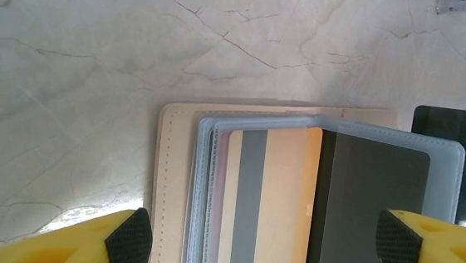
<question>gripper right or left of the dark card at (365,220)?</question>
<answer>left</answer>
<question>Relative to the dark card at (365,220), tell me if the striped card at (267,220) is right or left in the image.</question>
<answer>left</answer>
